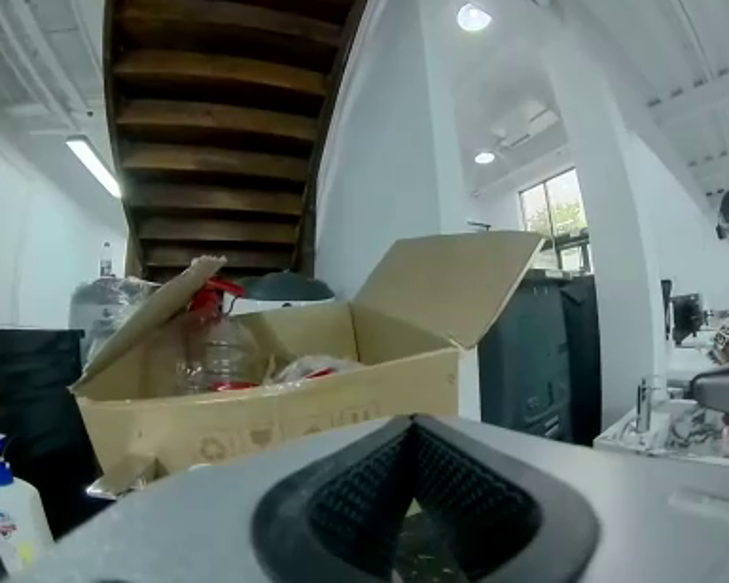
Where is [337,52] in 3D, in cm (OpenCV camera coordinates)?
(-16.9, -121.4, 119.8)

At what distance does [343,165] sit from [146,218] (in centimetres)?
142.6

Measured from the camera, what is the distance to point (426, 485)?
0.10 meters

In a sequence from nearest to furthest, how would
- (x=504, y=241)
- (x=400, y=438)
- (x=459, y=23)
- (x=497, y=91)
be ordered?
(x=400, y=438) → (x=504, y=241) → (x=459, y=23) → (x=497, y=91)

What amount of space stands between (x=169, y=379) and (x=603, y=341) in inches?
59.39

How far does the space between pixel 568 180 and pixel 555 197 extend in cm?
45.5

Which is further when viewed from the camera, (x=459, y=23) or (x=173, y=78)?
(x=459, y=23)

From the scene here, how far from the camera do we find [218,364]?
0.56m

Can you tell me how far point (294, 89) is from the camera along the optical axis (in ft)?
4.29

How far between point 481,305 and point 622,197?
1045 millimetres

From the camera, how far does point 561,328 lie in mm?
1005

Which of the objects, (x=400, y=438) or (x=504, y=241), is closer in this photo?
(x=400, y=438)

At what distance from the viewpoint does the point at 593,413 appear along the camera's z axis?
104.1cm

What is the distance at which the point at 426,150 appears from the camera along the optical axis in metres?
0.78

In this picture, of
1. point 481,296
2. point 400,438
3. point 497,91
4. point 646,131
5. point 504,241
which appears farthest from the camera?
point 497,91

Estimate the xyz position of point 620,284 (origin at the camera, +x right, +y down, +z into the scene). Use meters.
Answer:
(1.040, -0.019, 0.902)

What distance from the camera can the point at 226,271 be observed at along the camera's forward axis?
2176 millimetres

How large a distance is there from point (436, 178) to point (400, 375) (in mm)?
589

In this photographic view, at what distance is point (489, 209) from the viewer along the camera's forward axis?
5443 millimetres

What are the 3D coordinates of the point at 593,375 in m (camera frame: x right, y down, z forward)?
(1.068, 0.416, 1.075)

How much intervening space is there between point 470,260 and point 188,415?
1.727 feet

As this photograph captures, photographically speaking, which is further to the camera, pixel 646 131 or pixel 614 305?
pixel 646 131

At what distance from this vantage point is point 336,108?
142.4 centimetres
